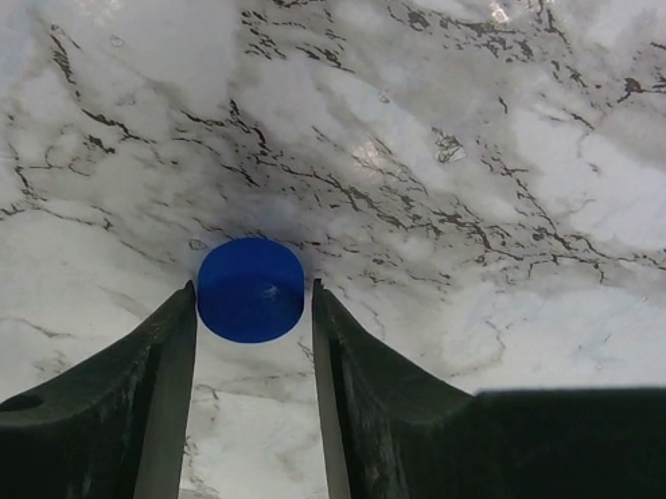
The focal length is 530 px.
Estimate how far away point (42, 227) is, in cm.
14.0
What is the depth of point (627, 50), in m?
0.116
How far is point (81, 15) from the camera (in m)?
0.108
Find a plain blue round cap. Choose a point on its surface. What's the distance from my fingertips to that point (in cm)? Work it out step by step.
Where the fingertips would meet: pixel (253, 298), depth ~ 14.9 cm
Plain blue round cap: pixel (252, 276), depth ~ 13.9 cm
Forward = object depth - fingertip depth = 13.9 - 14.9 = -1.0 cm
Right of the fingertips ~ 0.0 cm
Down from the fingertips ~ -0.7 cm
Distance = sqrt(forward**2 + right**2 + down**2) = sqrt((-1.0)**2 + 0.0**2 + (-0.7)**2) = 1.2 cm
